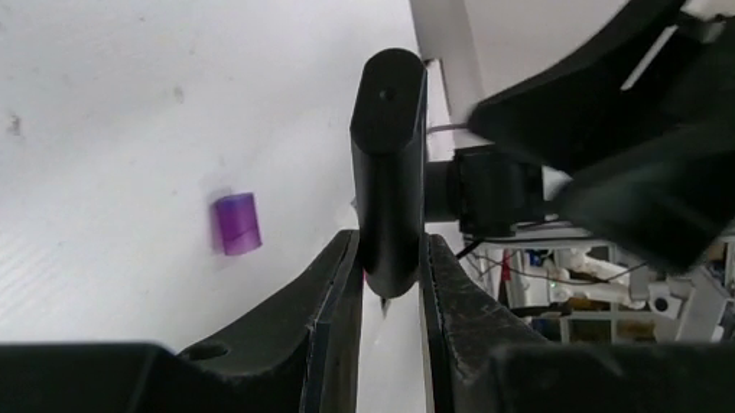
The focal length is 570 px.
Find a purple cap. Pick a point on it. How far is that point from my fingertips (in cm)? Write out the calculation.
Where the fingertips would meet: at (390, 242), depth ≈ 14.9 cm
Purple cap: at (237, 217), depth ≈ 30.5 cm
Forward = object depth - fingertip depth = 30.5 - 14.9 = 15.6 cm
Right of the fingertips ≈ -8.9 cm
Down from the fingertips ≈ 0.3 cm
Distance = √(forward² + right² + down²) = √(15.6² + (-8.9)² + 0.3²) = 18.0 cm
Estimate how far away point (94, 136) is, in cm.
22.8
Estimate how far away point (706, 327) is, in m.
0.790
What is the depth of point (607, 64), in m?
0.251
